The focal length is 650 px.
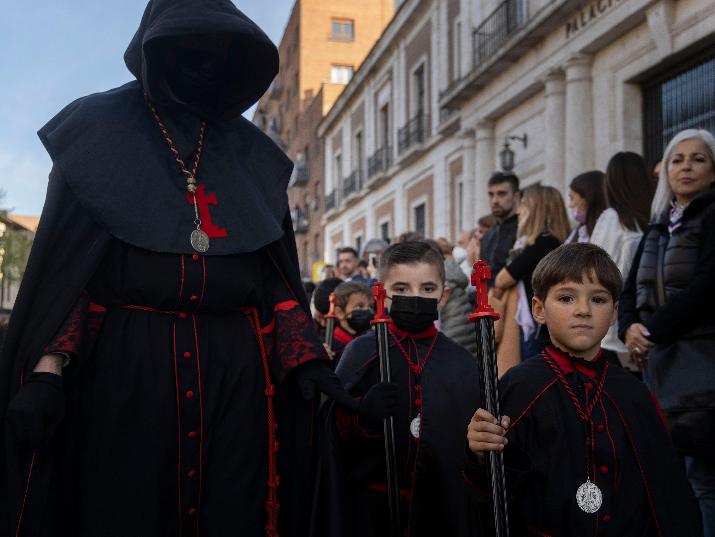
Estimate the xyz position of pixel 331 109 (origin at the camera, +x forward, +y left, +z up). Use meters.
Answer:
(27.44, 1.09, 6.67)

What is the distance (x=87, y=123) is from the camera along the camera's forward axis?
221 centimetres

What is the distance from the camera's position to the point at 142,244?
2093 millimetres

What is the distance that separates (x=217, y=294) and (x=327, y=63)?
110 feet

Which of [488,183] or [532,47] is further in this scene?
[532,47]

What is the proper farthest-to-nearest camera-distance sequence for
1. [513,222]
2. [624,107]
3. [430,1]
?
[430,1] → [624,107] → [513,222]

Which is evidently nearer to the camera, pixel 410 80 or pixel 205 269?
pixel 205 269

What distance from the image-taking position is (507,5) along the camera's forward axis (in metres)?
12.4

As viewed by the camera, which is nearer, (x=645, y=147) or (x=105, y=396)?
(x=105, y=396)

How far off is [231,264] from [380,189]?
2009cm

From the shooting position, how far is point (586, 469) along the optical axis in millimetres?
1939

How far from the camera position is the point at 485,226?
6.82 metres

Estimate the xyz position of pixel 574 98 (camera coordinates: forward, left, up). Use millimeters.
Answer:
(10232, -3374, 2648)

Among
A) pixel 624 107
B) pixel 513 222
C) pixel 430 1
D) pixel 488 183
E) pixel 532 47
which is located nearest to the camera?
pixel 513 222

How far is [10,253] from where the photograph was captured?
29.7 meters

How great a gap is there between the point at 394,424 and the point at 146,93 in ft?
5.33

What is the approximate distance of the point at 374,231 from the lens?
22.8 metres

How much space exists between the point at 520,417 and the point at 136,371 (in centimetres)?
120

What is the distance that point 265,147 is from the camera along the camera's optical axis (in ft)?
8.65

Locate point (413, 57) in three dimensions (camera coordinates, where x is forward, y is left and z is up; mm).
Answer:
(18930, -1619, 6110)

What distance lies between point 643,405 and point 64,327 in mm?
1777

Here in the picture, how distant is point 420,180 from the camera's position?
1843 cm

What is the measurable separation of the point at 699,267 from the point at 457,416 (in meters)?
1.34
